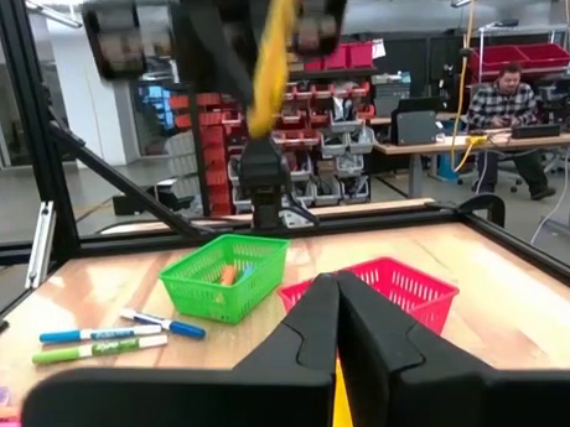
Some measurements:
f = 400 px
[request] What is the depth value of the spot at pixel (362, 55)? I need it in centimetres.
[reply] About 204.4 cm.
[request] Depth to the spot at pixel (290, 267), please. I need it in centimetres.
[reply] About 60.3 cm.
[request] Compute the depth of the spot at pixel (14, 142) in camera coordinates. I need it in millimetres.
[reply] About 4367 mm.
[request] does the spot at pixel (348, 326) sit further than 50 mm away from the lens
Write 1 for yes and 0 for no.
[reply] 1
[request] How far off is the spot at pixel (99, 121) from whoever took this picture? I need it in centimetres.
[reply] About 467.3 cm.
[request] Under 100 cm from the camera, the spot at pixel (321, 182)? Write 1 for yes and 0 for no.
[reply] 0
